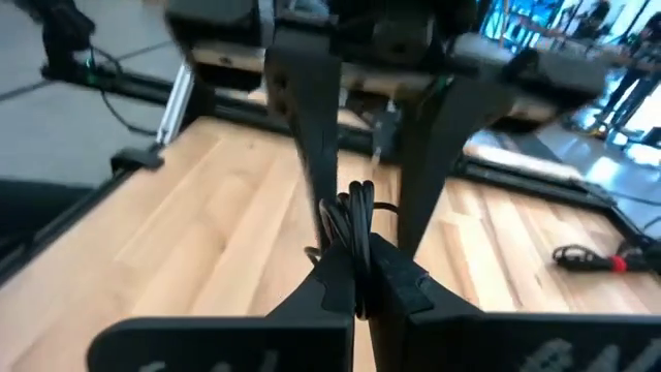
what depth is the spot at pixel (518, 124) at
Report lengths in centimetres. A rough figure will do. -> 16 cm
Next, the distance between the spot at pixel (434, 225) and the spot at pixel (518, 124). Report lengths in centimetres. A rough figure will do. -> 30 cm
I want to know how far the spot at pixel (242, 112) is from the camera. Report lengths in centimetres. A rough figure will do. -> 57 cm
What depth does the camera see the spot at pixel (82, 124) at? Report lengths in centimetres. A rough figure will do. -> 193 cm
